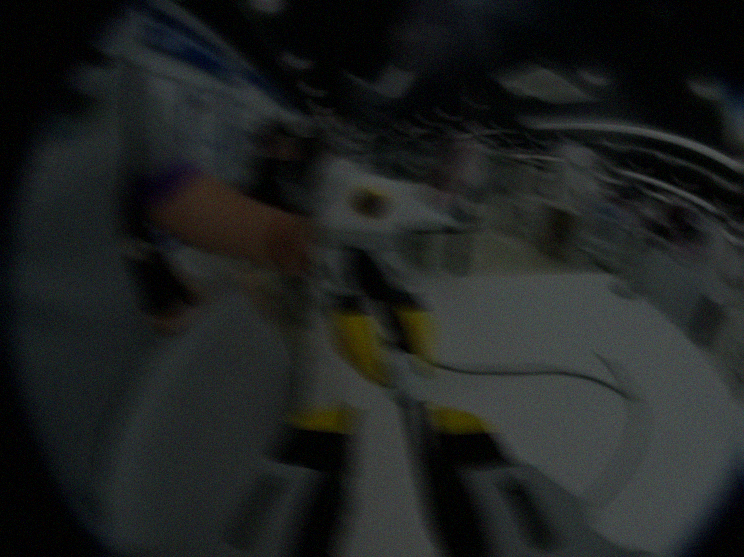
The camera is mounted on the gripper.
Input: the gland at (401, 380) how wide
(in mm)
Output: 20 mm
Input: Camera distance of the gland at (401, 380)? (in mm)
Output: 129 mm
